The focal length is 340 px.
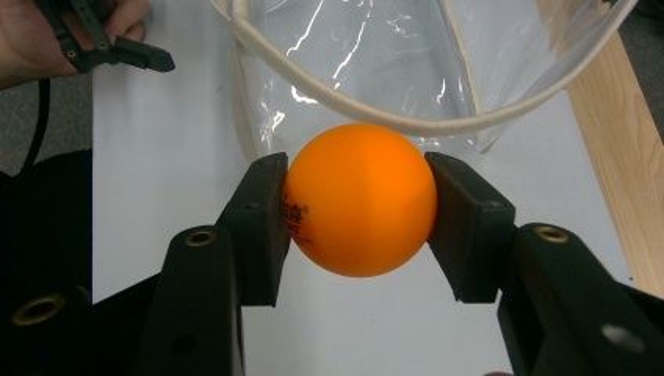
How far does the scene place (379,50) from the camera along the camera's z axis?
369 millimetres

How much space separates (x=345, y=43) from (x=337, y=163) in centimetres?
32.0

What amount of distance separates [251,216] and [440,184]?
0.052 metres

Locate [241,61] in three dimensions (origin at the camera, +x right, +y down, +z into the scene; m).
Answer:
(-0.041, -0.058, 0.158)

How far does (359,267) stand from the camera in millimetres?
90

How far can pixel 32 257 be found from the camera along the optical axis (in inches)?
16.43

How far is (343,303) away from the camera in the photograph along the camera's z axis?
0.309m

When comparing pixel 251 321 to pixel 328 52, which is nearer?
pixel 251 321

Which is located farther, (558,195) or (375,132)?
(558,195)

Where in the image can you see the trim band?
[367,110]

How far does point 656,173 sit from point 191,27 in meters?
0.525

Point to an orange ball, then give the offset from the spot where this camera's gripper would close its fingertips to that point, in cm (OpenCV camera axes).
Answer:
(359, 198), offset (-0.2, -0.4, -2.7)

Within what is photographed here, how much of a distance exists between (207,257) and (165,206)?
0.965 ft

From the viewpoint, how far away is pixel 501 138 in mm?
347

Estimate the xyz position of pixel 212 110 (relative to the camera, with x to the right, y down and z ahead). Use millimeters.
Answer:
(-123, -80, 351)

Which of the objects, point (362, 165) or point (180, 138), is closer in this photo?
point (362, 165)

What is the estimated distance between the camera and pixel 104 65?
1.199ft

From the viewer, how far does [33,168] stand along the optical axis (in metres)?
0.495

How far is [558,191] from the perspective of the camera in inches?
13.17
